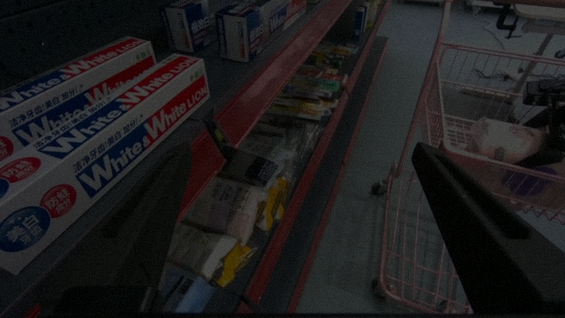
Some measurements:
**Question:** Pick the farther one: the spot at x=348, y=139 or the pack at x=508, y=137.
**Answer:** The spot at x=348, y=139.

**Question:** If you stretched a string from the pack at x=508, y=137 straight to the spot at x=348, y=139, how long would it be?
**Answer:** 926 mm.

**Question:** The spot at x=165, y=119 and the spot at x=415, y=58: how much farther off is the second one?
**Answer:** 2173 mm.

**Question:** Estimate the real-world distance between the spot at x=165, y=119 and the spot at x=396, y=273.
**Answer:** 1094 mm.

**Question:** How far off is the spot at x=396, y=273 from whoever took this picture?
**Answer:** 1100 mm.

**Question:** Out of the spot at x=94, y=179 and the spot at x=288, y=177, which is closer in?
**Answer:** The spot at x=94, y=179.

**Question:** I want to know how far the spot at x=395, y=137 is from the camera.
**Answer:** 1704 mm.

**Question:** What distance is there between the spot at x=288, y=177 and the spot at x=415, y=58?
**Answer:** 2211 mm.

